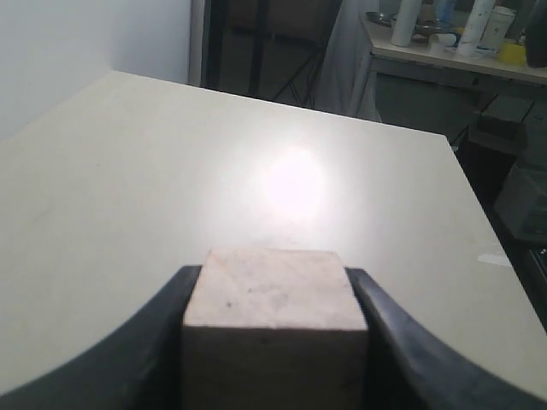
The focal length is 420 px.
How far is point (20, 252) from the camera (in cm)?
42.6
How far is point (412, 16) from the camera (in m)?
1.444
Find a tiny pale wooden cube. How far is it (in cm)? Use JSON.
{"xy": [274, 326], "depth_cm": 8.4}
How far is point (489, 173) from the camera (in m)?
2.069
